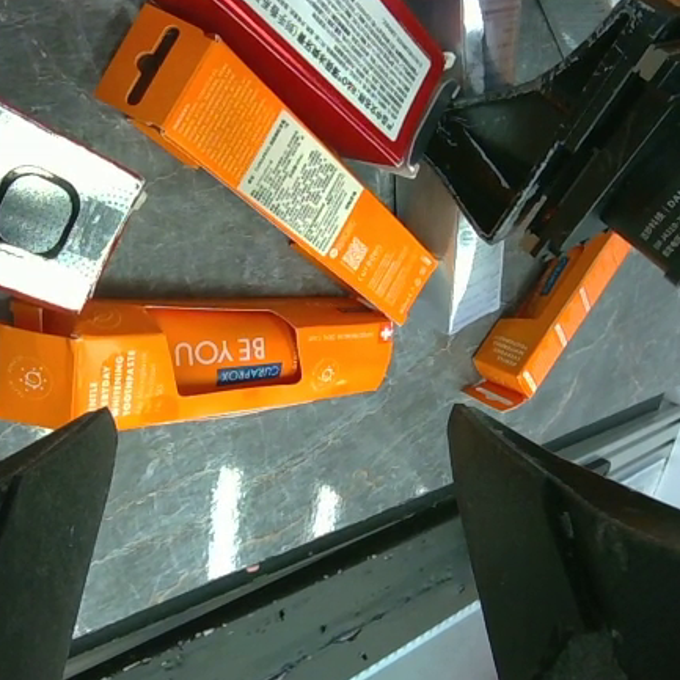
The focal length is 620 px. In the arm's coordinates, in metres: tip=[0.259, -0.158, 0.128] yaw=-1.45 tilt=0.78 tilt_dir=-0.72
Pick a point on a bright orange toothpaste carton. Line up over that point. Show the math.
Bright orange toothpaste carton: at (523, 344)
Spot straight below the gripper: (123, 314)
Offset right in the image ≈ 0.264 m
Offset up in the image ≈ -0.079 m
Image right, in the arm's axes = (cos(yaw), sin(yaw)) = (cos(-1.45), sin(-1.45)) = (0.121, -0.993)
Image up, in the arm's axes = (-sin(yaw), cos(yaw)) = (0.993, 0.121)
Move = offset right × image right + offset up × image up = 0.264 × (0.121, -0.993) + (-0.079) × (0.993, 0.121) = (-0.047, -0.272) m
New position = tip + move = (0.259, -0.158) + (-0.047, -0.272) = (0.212, -0.430) m
Length of the move = √((-0.047)² + (-0.272)²) = 0.276 m
Lined up before moving (within 0.02 m)? 0.276 ≥ 0.02, so no
